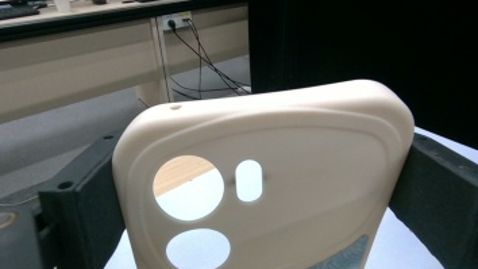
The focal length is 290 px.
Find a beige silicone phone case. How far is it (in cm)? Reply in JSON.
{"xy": [324, 135], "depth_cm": 7.6}
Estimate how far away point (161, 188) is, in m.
0.461
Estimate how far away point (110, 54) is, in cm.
149.3
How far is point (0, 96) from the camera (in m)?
1.301
